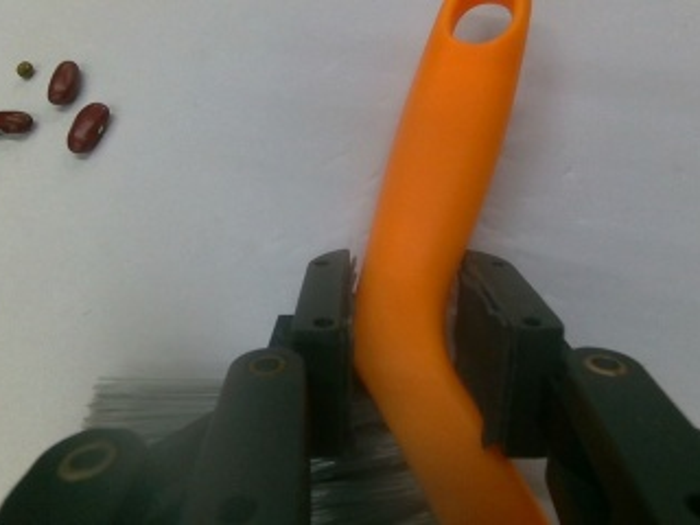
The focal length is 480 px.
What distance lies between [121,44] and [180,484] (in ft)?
0.474

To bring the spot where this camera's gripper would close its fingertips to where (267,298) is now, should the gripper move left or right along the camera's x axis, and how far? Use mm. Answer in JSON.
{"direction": "left", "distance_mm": 31}

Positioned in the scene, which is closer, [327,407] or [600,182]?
[327,407]

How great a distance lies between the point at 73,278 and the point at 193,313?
0.115 ft

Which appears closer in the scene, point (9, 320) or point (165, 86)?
point (9, 320)

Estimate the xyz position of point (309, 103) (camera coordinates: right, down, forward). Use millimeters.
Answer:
(-11, -45, 135)

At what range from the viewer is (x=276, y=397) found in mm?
62

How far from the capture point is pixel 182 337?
114 millimetres

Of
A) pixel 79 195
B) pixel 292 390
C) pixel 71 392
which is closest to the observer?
pixel 292 390

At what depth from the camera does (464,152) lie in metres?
0.086

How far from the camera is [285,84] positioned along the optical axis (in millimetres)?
139

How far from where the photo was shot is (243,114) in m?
0.137

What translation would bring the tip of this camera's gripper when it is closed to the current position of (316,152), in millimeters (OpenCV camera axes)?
(-21, -36, 17)

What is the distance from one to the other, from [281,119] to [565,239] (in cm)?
8.2

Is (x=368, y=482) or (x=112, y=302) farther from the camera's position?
(x=112, y=302)

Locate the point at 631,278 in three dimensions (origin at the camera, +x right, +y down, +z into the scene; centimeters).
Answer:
(6.4, 0.4, 10.7)

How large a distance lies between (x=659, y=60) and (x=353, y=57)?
85mm

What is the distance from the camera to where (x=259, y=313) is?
0.114m

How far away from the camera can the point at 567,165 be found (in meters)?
0.119

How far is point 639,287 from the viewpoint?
4.16 inches

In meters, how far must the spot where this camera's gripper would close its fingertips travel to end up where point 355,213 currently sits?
0.023

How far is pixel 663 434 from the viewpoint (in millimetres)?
54

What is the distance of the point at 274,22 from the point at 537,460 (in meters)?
0.140

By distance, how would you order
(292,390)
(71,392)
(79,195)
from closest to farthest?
(292,390) → (71,392) → (79,195)

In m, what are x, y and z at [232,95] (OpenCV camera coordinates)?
(-0.034, -0.049, 0.140)

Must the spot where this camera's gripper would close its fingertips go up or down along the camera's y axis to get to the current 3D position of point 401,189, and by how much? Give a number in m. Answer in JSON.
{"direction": "up", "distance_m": 0.020}
